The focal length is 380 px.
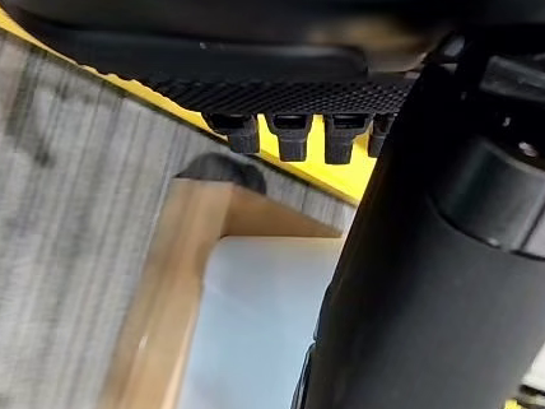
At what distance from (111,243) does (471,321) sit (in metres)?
0.679

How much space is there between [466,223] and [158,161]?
691mm

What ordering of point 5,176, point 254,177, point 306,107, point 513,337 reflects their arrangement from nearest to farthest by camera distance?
point 513,337 → point 306,107 → point 5,176 → point 254,177

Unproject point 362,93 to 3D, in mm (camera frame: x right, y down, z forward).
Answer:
(20, -24, 82)

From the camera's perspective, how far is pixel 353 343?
0.078 m

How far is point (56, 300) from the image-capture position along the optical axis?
0.632 meters

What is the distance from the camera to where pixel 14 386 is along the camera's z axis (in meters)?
0.612

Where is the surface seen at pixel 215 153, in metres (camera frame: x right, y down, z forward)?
(-0.108, -0.100, 0.778)

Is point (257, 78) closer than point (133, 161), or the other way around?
point (257, 78)

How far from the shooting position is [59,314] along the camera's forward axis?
0.638 meters

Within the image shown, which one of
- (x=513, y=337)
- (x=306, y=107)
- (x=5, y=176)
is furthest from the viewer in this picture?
(x=5, y=176)

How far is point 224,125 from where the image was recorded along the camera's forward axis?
0.455ft

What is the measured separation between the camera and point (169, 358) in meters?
0.589

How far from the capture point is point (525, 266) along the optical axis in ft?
0.185

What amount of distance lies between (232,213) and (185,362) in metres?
0.216

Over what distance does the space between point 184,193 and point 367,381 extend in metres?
0.628

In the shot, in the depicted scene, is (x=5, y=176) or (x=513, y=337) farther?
(x=5, y=176)

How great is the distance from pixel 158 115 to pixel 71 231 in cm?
22.9

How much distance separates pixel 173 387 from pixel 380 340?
0.569 m

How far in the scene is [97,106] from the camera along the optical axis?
2.063 ft

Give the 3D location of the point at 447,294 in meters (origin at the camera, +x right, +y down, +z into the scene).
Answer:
(0.029, 0.015, 0.063)

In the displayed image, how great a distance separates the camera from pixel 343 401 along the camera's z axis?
0.084 metres

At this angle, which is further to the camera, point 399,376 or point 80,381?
point 80,381
